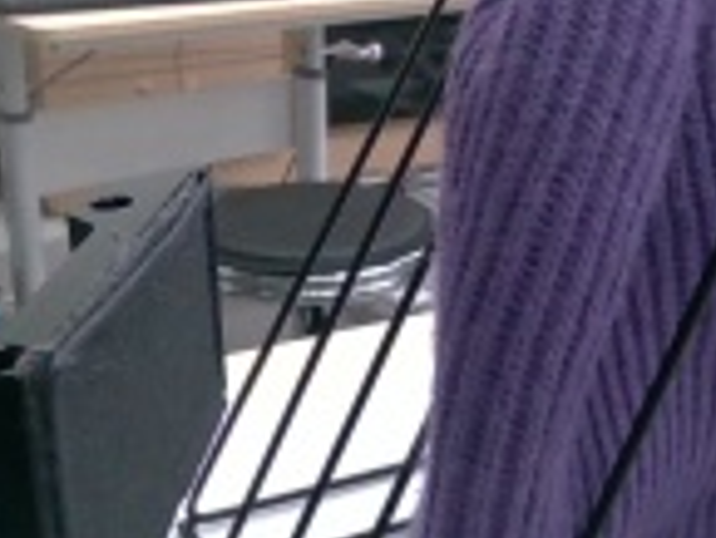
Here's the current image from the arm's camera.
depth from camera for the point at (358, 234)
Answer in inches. 52 in
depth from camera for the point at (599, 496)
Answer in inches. 9 in
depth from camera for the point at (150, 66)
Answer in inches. 80 in
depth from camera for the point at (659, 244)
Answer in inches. 9 in
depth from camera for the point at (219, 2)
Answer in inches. 63 in
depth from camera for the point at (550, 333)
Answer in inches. 7 in
